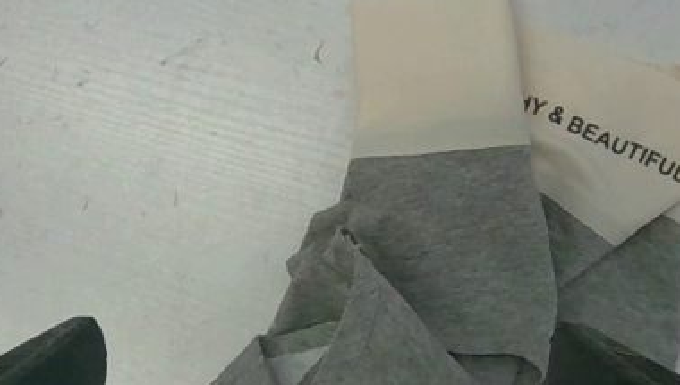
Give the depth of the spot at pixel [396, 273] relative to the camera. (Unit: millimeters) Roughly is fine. 303 millimetres
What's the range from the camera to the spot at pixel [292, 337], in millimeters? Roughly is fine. 305 millimetres
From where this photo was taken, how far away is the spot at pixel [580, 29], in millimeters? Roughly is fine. 329 millimetres
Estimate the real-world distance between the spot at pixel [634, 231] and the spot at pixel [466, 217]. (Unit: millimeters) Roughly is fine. 68 millimetres
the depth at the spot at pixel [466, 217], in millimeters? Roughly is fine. 295 millimetres
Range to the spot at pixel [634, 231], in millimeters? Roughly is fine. 304 millimetres
